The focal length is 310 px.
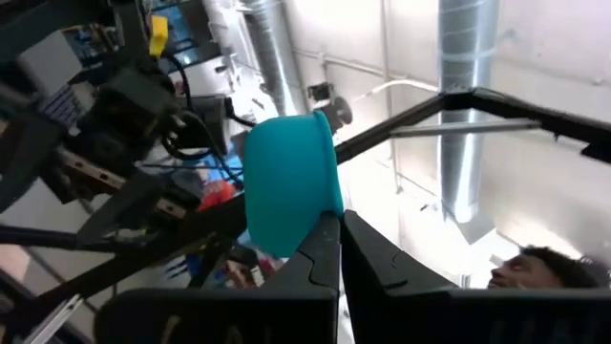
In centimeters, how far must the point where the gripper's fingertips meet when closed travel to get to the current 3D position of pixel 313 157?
2.7

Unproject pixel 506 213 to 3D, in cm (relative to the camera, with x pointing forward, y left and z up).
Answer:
(244.7, -158.5, -30.8)

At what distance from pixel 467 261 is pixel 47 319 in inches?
125.13

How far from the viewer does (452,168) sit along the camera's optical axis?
2172mm

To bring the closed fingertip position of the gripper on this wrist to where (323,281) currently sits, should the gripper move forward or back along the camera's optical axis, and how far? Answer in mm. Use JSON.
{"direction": "back", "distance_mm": 49}

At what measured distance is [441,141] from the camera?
7.001 feet

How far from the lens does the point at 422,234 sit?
3.497 meters

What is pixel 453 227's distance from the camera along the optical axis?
8.457 feet

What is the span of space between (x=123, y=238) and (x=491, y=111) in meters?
0.806

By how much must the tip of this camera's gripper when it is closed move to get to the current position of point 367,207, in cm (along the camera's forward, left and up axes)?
(418.1, -80.9, -43.6)

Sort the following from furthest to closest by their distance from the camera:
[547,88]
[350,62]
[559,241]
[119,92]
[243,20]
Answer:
[243,20]
[350,62]
[559,241]
[547,88]
[119,92]

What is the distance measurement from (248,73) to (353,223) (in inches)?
198.79

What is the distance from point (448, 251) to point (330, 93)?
7.530 feet

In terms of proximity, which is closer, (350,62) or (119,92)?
(119,92)

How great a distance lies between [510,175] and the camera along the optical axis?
226.0 centimetres

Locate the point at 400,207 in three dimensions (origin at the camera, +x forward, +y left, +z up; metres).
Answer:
(3.705, -1.109, -0.394)

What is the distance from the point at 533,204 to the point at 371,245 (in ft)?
8.787

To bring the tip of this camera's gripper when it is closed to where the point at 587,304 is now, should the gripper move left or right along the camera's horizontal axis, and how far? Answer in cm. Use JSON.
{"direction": "right", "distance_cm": 2.2}

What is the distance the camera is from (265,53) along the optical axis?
406.4 cm

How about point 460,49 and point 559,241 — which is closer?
point 460,49

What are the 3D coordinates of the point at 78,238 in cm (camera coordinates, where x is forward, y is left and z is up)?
(20.5, 15.4, -4.3)

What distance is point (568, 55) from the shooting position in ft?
5.278

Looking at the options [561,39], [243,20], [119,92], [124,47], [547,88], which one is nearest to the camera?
[119,92]

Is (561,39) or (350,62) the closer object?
(561,39)

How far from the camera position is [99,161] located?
0.840 feet

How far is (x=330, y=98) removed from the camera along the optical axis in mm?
3957

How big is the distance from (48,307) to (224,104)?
48.9cm
